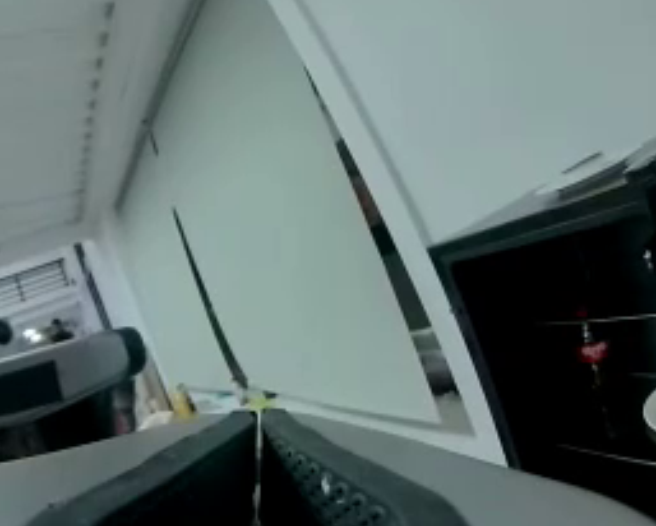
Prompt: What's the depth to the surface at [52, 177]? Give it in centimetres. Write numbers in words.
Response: Three hundred sixteen centimetres

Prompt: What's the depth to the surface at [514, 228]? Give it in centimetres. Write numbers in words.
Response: Forty-seven centimetres

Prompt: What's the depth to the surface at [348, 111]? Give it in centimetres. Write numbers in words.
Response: One hundred eight centimetres

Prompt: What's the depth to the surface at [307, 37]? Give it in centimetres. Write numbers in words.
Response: One hundred eight centimetres

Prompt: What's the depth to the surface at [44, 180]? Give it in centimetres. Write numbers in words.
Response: Three hundred eleven centimetres

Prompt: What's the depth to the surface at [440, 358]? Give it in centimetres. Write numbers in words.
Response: One hundred twenty-five centimetres

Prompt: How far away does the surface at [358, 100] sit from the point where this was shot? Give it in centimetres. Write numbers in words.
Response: One hundred seven centimetres

